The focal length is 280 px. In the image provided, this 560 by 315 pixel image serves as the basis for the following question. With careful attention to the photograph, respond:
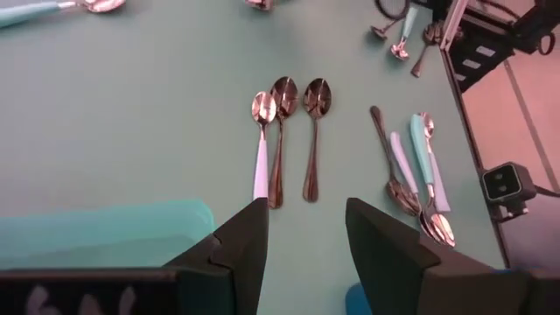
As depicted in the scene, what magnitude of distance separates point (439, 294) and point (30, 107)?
358 mm

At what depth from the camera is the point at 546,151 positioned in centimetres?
209.5

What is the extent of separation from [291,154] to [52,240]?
0.778ft

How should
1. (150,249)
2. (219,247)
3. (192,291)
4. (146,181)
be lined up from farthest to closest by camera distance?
(146,181), (150,249), (219,247), (192,291)

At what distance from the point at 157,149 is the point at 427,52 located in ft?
1.67

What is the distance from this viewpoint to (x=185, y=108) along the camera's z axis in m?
0.32

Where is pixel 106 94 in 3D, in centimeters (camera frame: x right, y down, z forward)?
(-18.9, -7.1, 30.1)

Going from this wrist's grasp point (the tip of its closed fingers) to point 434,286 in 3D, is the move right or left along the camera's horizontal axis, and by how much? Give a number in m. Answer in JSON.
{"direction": "right", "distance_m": 0.019}

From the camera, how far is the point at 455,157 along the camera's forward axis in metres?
0.42

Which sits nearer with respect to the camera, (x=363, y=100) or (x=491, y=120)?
(x=363, y=100)

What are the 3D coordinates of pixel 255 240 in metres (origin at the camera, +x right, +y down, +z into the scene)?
(-0.007, 0.022, 0.078)

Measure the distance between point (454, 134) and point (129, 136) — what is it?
45.4 centimetres

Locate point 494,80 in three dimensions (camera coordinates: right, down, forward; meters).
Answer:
(1.777, -0.670, 2.346)

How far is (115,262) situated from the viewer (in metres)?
0.23

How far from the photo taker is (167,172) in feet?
0.93

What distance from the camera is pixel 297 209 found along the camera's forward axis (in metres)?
0.31

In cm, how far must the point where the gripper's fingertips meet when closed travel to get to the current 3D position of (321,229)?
20.4

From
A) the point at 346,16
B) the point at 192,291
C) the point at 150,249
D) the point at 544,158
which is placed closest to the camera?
the point at 192,291

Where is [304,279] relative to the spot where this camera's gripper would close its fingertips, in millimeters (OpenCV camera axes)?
(11, 97, 164)

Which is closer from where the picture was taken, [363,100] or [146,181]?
[146,181]

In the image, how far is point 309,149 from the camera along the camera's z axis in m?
0.35

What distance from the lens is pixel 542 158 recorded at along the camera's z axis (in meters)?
2.04

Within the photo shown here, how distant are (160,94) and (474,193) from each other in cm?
43.3

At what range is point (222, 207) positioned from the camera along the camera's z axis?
0.28m

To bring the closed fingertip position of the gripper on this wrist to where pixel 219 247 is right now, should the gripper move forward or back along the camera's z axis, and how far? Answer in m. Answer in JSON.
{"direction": "back", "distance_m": 0.042}

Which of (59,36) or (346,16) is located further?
(346,16)

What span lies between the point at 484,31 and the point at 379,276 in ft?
2.54
